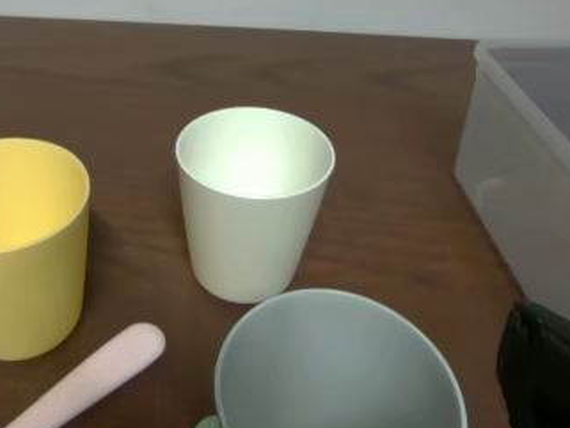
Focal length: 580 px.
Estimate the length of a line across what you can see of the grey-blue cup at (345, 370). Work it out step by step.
True size ~ 7.4 cm
Endpoints: (215, 370), (450, 370)
Apparent size = 450 - 215 = 235 px
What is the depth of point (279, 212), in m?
0.256
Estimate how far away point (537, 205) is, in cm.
29.6
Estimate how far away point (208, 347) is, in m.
0.284
